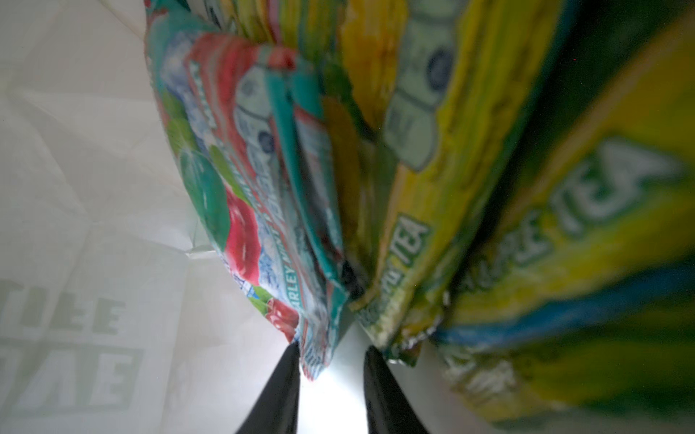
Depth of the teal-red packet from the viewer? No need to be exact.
As far as I can tell, the teal-red packet is 8cm from the camera.
